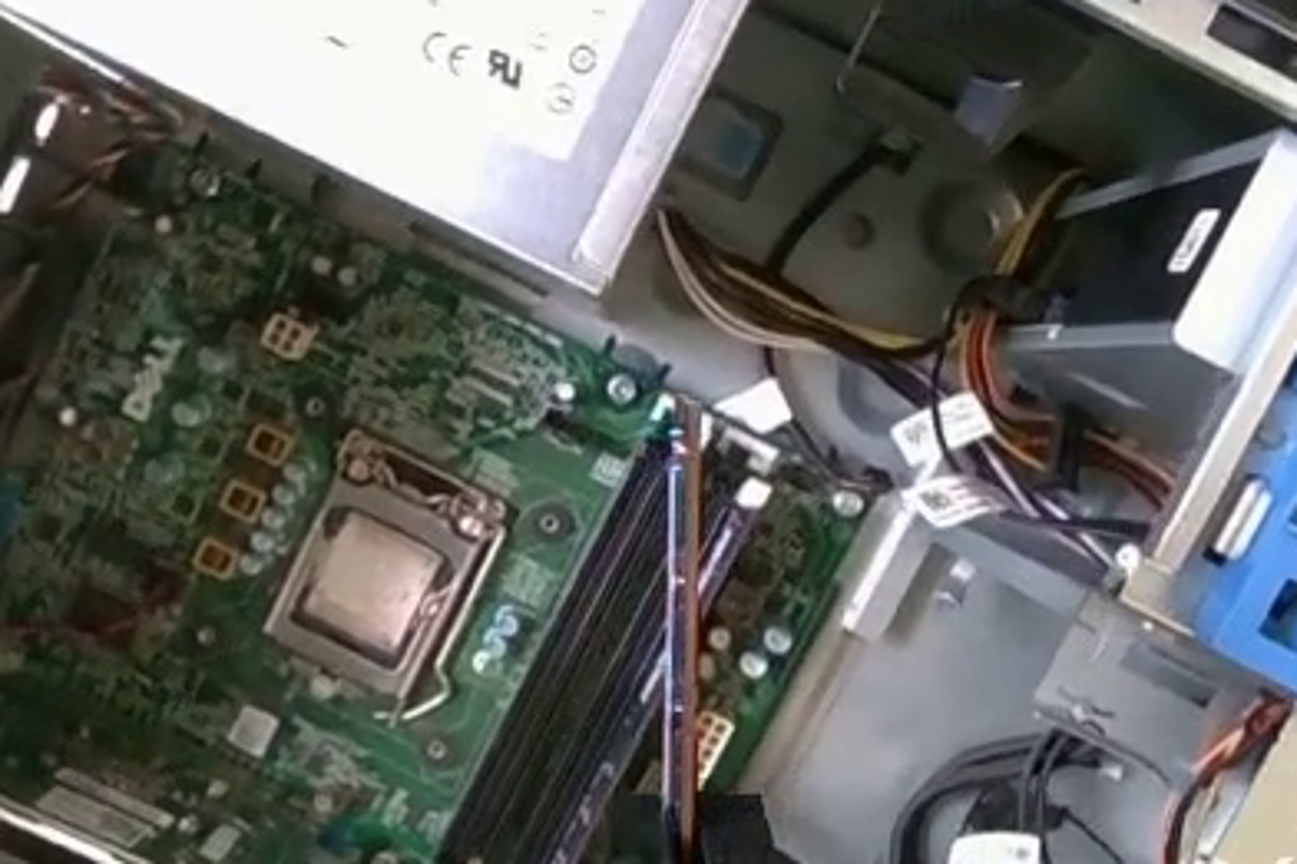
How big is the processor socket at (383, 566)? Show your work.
Real size ~ 6.7 cm
Opposite edges: (331, 671), (433, 467)
Size in the image = sqrt((433 - 331)**2 + (671 - 467)**2) = 228 px
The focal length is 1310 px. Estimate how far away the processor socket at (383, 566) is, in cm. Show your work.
Distance = focal length * real size / size in the image = 1310 * 6.7 / 228 = 38.5 cm
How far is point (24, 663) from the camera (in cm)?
38.6
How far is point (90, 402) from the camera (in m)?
0.38
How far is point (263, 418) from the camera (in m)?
0.38
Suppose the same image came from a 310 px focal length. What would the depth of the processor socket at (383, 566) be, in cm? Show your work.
Distance = focal length * real size / size in the image = 310 * 6.7 / 228 = 9.1 cm
